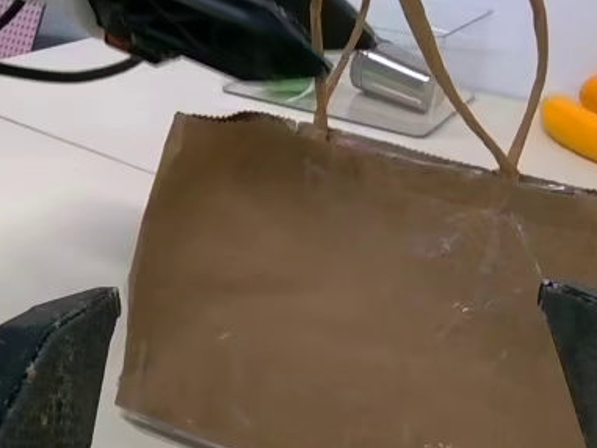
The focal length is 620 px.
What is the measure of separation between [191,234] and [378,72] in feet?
1.411

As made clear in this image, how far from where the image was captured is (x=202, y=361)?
25.0cm

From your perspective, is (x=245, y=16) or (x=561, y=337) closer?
(x=561, y=337)

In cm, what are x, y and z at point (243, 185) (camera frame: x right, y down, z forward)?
(-2.1, -1.5, 23.7)

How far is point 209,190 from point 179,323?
0.186ft

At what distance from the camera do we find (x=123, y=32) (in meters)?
0.240

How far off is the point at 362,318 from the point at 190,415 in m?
0.088

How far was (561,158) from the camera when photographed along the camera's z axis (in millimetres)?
568

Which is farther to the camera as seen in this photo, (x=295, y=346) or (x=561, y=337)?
(x=295, y=346)

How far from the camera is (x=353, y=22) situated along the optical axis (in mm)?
265

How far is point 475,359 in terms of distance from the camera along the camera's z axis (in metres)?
0.216

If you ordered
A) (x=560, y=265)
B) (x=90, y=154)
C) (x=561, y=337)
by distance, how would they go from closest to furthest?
(x=561, y=337)
(x=560, y=265)
(x=90, y=154)

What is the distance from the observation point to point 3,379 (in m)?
0.065

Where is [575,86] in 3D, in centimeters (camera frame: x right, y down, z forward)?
(28.7, -14.2, 66.0)

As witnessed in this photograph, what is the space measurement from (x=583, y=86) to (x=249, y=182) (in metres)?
0.520

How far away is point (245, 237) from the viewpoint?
0.782ft

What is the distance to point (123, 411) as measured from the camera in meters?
0.278

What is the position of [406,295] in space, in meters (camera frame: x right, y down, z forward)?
(0.038, 0.026, 0.221)

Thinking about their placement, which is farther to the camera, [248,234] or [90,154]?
[90,154]

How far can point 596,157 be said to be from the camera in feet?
1.842

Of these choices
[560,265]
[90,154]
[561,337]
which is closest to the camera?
[561,337]

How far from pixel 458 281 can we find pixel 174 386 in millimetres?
124

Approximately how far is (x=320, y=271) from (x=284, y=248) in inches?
0.64
